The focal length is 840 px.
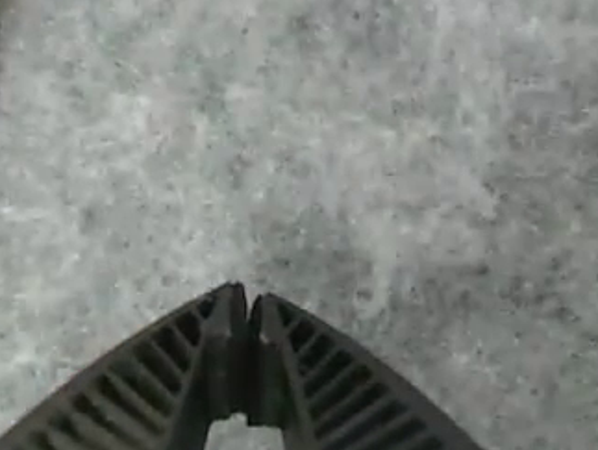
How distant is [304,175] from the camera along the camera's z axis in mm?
139

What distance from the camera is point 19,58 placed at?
0.139 meters

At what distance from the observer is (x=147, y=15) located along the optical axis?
140 mm

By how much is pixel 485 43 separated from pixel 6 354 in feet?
0.310

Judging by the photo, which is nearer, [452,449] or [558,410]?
[452,449]

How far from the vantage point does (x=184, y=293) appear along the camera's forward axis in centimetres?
13.9

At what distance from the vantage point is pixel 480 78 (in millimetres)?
140

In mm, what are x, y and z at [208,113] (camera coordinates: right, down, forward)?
(-15, -19, 139)

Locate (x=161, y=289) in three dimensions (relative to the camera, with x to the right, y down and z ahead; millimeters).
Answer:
(-23, 11, 139)

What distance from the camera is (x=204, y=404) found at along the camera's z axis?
11.4 centimetres

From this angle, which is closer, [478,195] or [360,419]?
[360,419]

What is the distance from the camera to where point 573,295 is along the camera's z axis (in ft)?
0.457

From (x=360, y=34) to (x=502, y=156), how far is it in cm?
3.1

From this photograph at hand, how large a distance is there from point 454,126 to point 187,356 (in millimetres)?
59

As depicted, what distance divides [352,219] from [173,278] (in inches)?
1.23

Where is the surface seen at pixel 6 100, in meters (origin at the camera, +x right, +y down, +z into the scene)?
(-0.049, -0.021, 0.139)

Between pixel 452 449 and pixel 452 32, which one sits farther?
pixel 452 32

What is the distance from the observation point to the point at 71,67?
0.457 ft

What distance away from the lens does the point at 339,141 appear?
139 millimetres

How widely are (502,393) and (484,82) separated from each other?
51 mm
